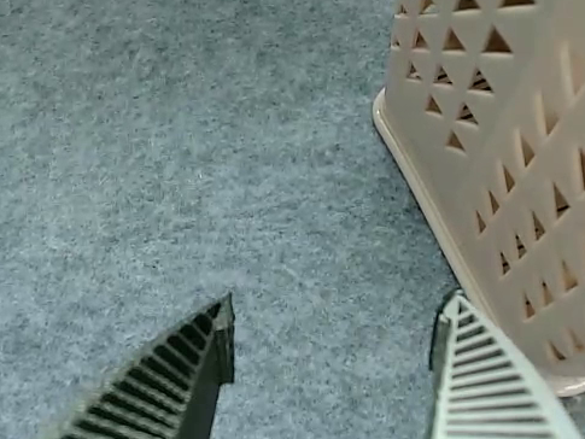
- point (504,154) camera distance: 15.1 centimeters.
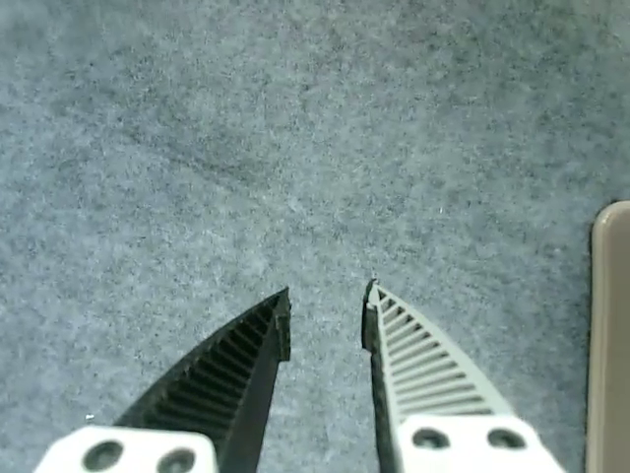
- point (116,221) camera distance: 20.4 centimeters.
